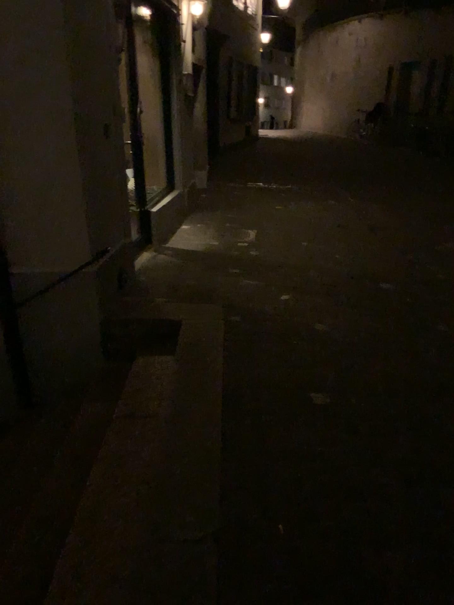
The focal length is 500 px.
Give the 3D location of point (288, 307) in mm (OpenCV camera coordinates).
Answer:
(466, 85, 3732)

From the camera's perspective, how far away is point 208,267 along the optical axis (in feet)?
15.3

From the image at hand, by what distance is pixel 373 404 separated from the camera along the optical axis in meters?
2.54

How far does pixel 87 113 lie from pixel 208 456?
2.33 m

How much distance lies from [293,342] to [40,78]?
2.21m

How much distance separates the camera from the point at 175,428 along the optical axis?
7.61 feet

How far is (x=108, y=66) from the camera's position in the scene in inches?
142

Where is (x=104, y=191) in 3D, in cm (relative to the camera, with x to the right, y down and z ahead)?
(-88, -76, 362)

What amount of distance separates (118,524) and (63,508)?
42cm

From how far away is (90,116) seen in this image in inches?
129

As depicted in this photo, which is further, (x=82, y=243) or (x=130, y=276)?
(x=130, y=276)

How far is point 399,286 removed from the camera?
167 inches

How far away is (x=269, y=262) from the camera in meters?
4.84

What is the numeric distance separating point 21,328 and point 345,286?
8.39ft

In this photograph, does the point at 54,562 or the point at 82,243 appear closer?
the point at 54,562

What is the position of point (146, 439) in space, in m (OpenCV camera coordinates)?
(-0.39, 0.70, 2.43)

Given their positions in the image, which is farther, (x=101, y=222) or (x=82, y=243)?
(x=101, y=222)

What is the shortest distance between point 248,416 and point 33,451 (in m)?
1.50

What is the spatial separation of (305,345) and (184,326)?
0.84 metres

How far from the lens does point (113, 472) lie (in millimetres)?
2270

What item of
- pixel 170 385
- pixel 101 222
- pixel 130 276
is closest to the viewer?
pixel 170 385

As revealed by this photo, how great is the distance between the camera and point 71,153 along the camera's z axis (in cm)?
312

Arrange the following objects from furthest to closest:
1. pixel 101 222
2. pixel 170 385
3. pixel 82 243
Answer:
pixel 101 222, pixel 82 243, pixel 170 385
